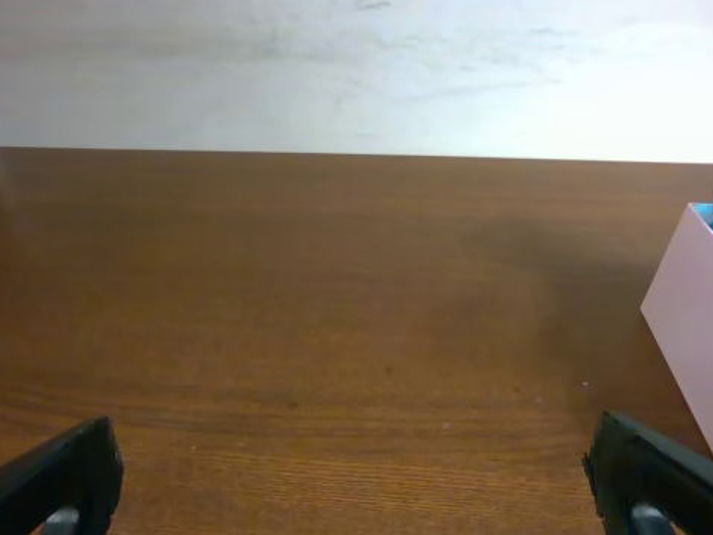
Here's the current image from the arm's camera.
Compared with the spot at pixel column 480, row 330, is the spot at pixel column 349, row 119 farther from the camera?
Yes
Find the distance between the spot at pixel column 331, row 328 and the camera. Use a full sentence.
The distance between the camera and the spot at pixel column 331, row 328 comes out to 357 millimeters.
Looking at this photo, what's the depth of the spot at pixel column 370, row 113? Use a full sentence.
Looking through the camera, the spot at pixel column 370, row 113 is about 593 millimeters away.
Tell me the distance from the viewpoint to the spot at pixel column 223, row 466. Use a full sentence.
The camera is separated from the spot at pixel column 223, row 466 by 267 millimeters.
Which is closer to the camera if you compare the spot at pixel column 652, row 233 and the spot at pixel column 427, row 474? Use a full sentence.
Depth-wise, of the spot at pixel column 652, row 233 and the spot at pixel column 427, row 474, the nearer is the spot at pixel column 427, row 474.
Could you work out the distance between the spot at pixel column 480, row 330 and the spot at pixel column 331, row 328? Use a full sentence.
A string stretched from the spot at pixel column 480, row 330 to the spot at pixel column 331, row 328 would measure 108 millimeters.
